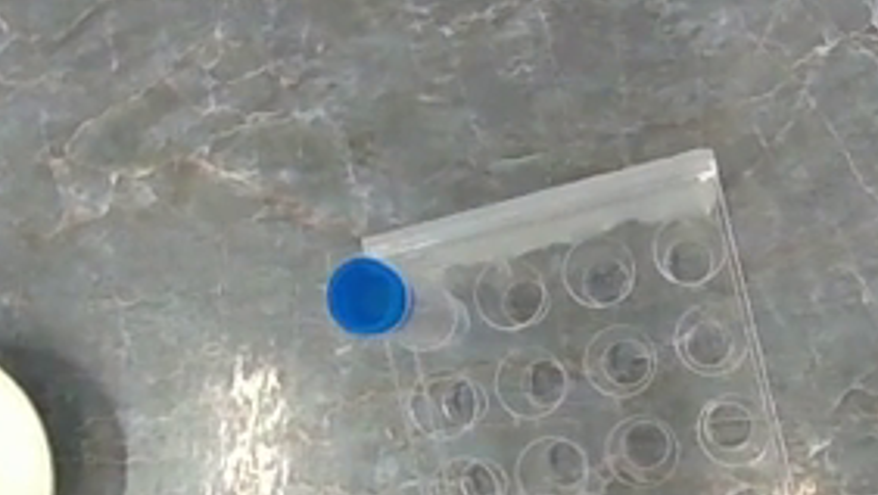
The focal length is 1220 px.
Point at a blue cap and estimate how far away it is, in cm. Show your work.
Position in the image: (365, 291)
Edge pixels: (328, 295), (409, 295)
Apparent size = 409 - 328 = 81 px
Physical size ~ 1.3 cm
Distance from the camera = focal length * physical size / apparent size = 1220 * 1.3 / 81 = 19.6 cm
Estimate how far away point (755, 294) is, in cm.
27.7
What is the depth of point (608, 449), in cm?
28.1
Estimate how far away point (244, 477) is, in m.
0.294
